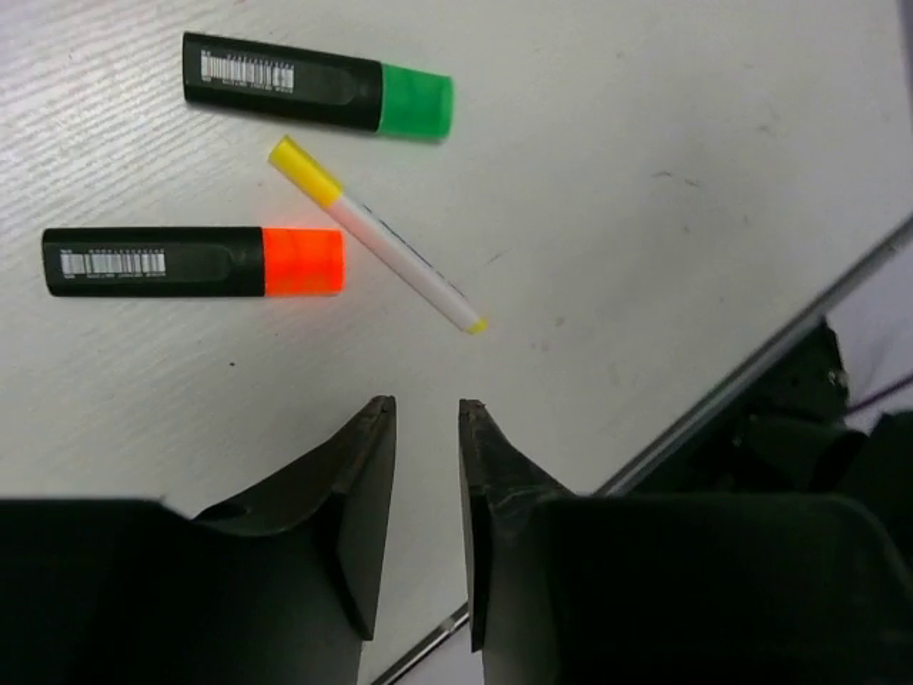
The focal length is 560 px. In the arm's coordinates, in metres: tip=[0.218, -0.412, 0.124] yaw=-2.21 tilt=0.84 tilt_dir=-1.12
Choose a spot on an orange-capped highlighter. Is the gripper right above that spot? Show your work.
Orange-capped highlighter: at (236, 260)
Where the gripper would land: (319, 348)
Gap right in the image ≈ -0.035 m
Gap up in the image ≈ 0.039 m
Image right, in the arm's axes = (cos(yaw), sin(yaw)) = (cos(-2.21), sin(-2.21)) = (-0.597, -0.803)
Image up, in the arm's axes = (-sin(yaw), cos(yaw)) = (0.803, -0.597)
Move = gap right × image right + gap up × image up = -0.035 × (-0.597, -0.803) + 0.039 × (0.803, -0.597) = (0.052, 0.005) m
New position = tip + move = (0.218, -0.412) + (0.052, 0.005) = (0.270, -0.407) m
Length of the move = √(0.052² + 0.005²) = 0.052 m
Lined up (within 0.02 m)? 0.052 ≥ 0.02, so no
